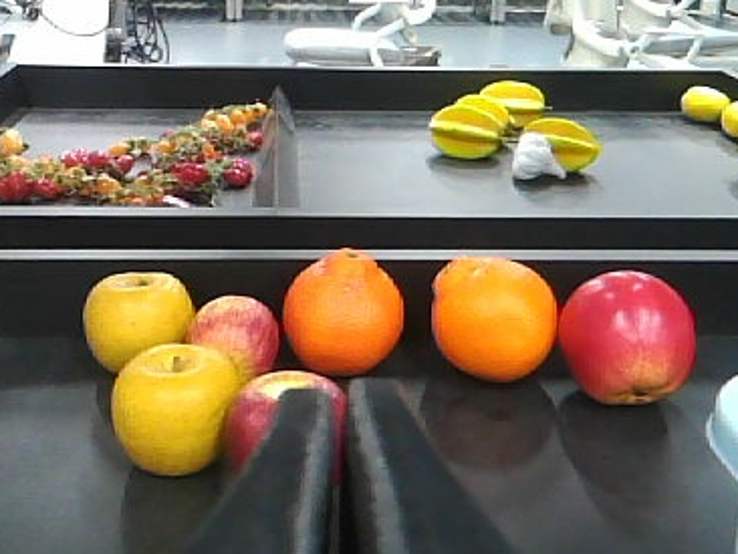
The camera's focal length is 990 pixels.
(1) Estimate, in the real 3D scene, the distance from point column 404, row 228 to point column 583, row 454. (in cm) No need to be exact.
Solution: 30 cm
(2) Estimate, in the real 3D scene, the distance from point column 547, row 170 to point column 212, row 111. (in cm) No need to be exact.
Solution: 49 cm
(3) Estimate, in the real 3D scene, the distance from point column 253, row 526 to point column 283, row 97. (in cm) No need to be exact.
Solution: 137 cm
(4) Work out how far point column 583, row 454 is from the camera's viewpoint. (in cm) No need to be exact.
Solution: 67 cm
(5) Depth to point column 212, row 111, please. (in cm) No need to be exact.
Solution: 141 cm
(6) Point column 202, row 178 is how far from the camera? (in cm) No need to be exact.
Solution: 114 cm
